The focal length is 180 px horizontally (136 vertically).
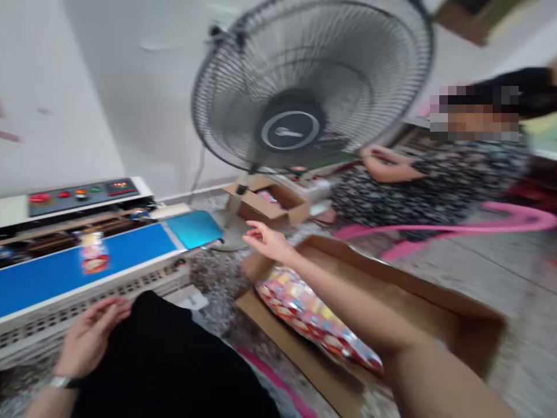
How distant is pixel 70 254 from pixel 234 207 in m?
0.66

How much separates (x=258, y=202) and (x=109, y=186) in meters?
0.62

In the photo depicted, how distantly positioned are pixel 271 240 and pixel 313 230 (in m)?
0.99

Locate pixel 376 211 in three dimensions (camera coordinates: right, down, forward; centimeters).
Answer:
(47.5, 1.9, 115.6)

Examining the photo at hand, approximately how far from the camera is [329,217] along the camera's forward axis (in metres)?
1.32

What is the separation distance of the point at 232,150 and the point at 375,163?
889mm

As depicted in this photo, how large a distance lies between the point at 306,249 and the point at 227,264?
0.42 meters

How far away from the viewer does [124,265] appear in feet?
1.18

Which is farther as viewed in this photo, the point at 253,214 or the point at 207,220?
the point at 253,214

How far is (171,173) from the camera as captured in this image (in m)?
0.79

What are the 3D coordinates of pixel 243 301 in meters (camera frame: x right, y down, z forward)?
(-0.102, 0.364, 0.541)

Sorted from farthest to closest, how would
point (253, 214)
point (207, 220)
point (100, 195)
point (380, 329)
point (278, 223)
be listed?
point (278, 223) → point (253, 214) → point (207, 220) → point (100, 195) → point (380, 329)

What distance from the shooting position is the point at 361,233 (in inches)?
50.75

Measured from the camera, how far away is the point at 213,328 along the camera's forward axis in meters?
0.69

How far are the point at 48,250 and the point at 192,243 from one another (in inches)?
14.24

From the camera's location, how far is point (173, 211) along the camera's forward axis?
51.5 centimetres

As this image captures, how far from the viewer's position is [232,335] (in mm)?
710

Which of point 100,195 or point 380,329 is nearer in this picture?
point 380,329

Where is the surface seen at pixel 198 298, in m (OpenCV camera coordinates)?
(-0.312, 0.480, 0.679)

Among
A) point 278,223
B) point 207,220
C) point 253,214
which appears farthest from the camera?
point 278,223

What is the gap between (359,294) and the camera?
1.112 feet

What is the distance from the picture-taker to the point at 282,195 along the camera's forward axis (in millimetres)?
1148
